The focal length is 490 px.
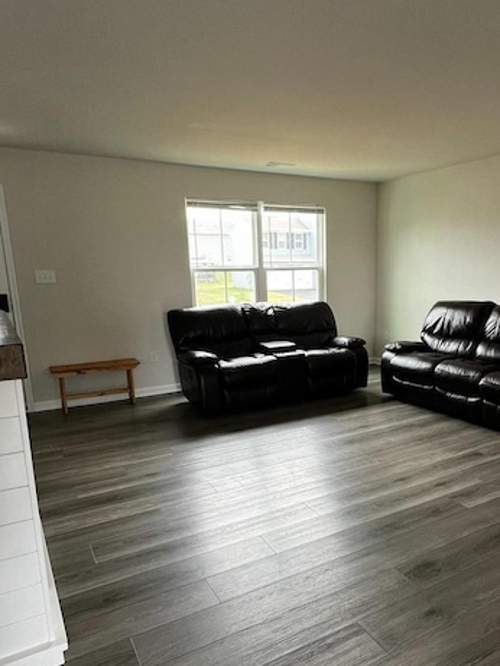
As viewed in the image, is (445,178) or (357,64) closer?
(357,64)

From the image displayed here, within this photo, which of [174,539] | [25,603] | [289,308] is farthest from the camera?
[289,308]

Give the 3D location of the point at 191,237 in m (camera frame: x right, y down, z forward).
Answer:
(-0.61, -1.03, 5.77)

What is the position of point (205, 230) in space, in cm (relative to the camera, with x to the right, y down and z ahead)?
(-46, -112, 584)

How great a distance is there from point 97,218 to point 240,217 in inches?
63.3

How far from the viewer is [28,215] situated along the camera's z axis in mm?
5022

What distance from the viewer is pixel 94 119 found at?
3.94 metres

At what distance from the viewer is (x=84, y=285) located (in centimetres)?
528

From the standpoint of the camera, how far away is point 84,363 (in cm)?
527

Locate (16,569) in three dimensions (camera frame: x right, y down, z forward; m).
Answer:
(-0.77, 0.80, 1.68)

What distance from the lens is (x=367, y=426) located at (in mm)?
4159

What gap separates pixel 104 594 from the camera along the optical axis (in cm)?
212

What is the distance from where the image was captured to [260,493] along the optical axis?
3002 millimetres

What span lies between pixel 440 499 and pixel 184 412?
282 cm

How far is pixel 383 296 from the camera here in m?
6.77

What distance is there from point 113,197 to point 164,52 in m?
2.80

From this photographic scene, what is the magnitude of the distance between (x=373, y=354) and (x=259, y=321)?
83.7 inches

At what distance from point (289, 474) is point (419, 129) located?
2889 mm

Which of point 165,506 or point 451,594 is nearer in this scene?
point 451,594

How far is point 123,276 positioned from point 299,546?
3.79 m

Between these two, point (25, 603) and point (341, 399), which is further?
point (341, 399)

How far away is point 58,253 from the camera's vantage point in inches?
203

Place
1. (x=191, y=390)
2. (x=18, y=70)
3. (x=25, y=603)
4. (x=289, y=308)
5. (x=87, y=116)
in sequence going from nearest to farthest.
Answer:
(x=25, y=603), (x=18, y=70), (x=87, y=116), (x=191, y=390), (x=289, y=308)
